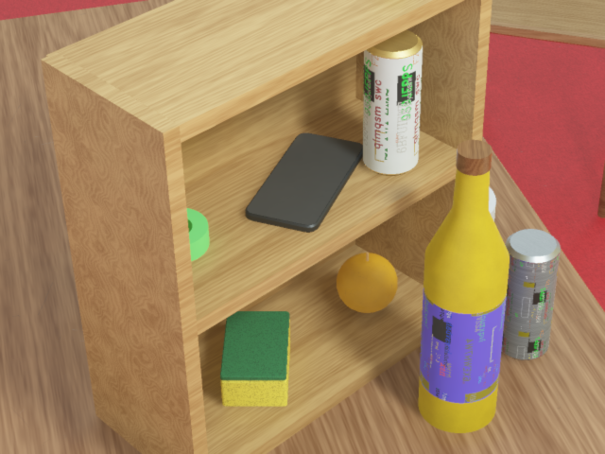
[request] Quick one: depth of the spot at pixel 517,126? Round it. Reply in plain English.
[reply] Around 3.4 metres.
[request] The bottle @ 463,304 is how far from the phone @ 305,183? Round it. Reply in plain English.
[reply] Around 0.2 metres, point to point.
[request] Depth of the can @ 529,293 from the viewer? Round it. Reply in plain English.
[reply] Maybe 1.3 metres.
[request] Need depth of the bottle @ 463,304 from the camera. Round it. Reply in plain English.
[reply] The camera is 1.2 metres from the bottle @ 463,304.
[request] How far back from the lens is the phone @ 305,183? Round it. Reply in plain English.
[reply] Roughly 1.3 metres from the viewpoint.
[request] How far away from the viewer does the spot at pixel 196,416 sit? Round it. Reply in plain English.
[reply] I'd say 1.2 metres.
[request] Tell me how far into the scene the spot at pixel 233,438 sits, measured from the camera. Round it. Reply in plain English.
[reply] 1.3 metres or so.
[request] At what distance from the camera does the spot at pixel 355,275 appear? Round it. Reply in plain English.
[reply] About 1.4 metres from the camera.
